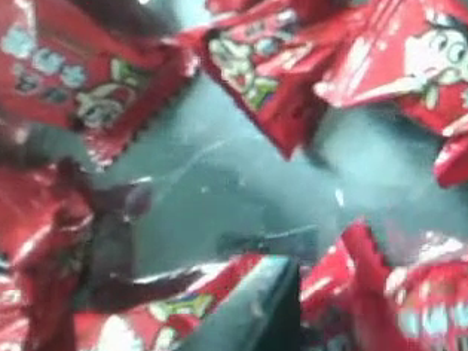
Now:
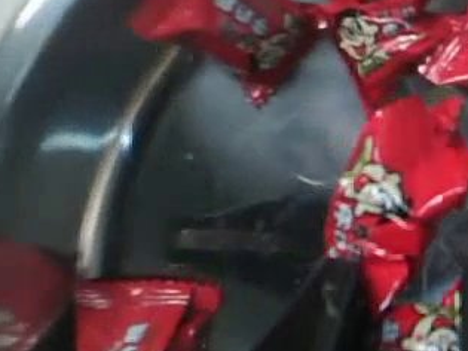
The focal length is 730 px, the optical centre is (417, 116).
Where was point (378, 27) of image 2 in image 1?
[249, 47]
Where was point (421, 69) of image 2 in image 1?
[319, 89]
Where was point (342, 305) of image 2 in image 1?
on the gripper
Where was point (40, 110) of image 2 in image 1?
out of view
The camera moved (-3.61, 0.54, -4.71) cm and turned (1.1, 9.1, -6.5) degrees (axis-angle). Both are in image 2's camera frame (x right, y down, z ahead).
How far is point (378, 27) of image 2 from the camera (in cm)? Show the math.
Match in image 1: (249, 47)
Lens distortion: small
With the camera's turn undone = (249, 47) rotated by (-1.1, -9.1, 6.5) degrees = (131, 32)
Parallax in x = 131 - 378 = -247 px
Pixels from centre = 131 - 417 = -286 px
Depth = (focal length · move right - pixels from centre · move ahead) / parallax = (730 · (-3.61) - (-286) · (-4.71)) / (-247) = (-2635.3 - 1347.06) / (-247) = -3982.36 / (-247) = 16.1 cm
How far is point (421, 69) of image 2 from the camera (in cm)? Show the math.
Match in image 1: (319, 89)
Lens distortion: small
With the camera's turn undone = (319, 89) rotated by (-1.1, -9.1, 6.5) degrees = (201, 84)
Parallax in x = 201 - 421 = -220 px
Pixels from centre = 201 - 417 = -216 px
Depth = (focal length · move right - pixels from centre · move ahead) / parallax = (730 · (-3.61) - (-216) · (-4.71)) / (-220) = (-2635.3 - 1017.36) / (-220) = -3652.66 / (-220) = 16.6 cm
